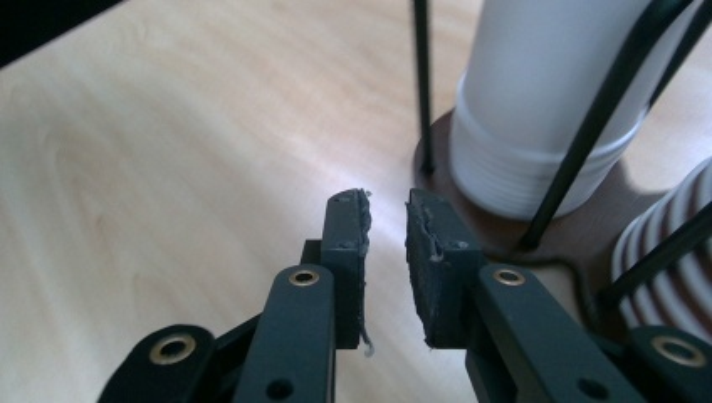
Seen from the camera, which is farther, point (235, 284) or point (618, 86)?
point (235, 284)

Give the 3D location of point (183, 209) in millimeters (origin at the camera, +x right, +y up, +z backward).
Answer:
(-108, -5, -229)

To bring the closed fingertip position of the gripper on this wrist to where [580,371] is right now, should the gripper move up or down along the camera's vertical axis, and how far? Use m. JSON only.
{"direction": "down", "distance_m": 0.016}

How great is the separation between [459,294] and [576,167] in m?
0.073

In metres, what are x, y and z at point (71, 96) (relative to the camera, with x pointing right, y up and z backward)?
(-0.246, 0.091, -0.314)

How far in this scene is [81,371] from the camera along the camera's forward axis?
0.601 ft

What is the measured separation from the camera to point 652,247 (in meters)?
0.129

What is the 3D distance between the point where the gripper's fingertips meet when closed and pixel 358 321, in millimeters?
38

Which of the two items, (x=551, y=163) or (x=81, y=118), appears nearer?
(x=551, y=163)

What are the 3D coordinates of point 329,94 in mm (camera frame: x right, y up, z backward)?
(-18, 77, -266)

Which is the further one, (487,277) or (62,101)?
(62,101)

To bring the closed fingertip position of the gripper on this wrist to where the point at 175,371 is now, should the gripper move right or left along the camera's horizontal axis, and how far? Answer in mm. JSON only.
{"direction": "left", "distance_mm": 35}

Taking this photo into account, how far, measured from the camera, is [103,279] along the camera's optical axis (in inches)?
8.27

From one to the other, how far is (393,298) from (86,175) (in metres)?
0.235

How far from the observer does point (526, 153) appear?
143 mm

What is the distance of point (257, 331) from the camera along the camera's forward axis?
5.8 centimetres

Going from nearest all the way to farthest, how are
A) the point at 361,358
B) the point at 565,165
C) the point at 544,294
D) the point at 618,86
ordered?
the point at 544,294
the point at 618,86
the point at 565,165
the point at 361,358

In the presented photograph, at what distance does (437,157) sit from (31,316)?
0.246 m

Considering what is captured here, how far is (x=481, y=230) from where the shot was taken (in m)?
0.180

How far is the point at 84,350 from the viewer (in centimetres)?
18.9

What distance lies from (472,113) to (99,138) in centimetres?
27.6

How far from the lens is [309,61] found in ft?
0.953

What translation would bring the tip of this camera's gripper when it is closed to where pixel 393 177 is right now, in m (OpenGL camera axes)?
(0.014, 0.021, -0.106)

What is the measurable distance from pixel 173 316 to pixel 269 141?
12.3 cm

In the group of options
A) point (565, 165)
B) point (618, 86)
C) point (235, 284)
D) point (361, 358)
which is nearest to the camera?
point (618, 86)

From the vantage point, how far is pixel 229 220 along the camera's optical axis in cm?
21.9

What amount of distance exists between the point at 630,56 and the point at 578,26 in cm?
2.2
